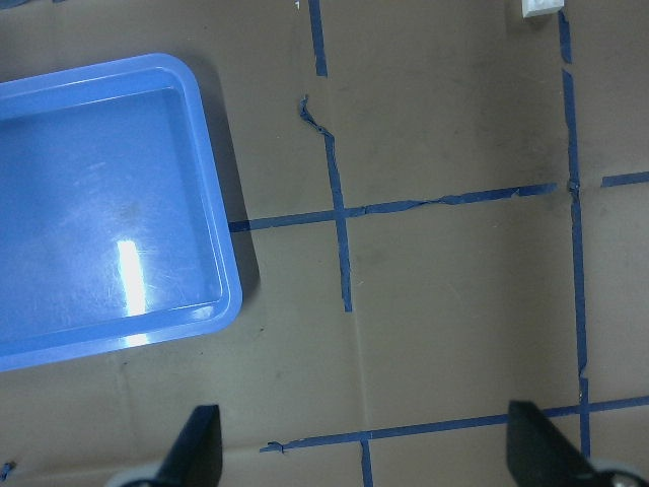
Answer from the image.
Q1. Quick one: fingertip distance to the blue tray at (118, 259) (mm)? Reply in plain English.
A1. The gap from the gripper tips to the blue tray at (118, 259) is around 388 millimeters.

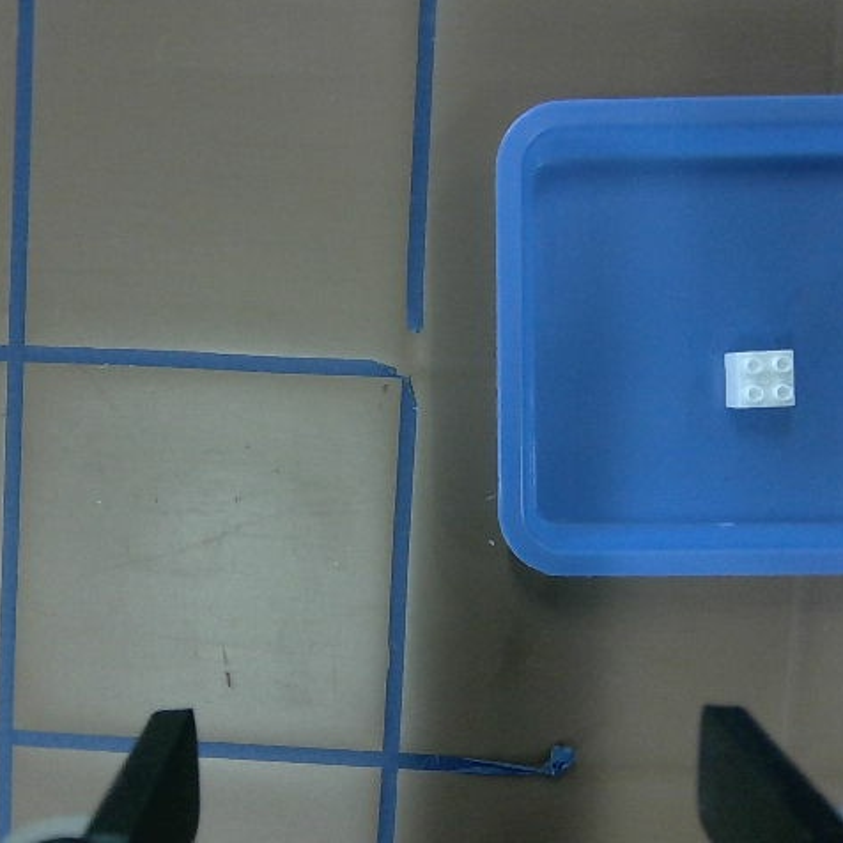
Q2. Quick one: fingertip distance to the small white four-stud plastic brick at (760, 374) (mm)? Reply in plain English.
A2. The gap from the gripper tips to the small white four-stud plastic brick at (760, 374) is around 373 millimeters.

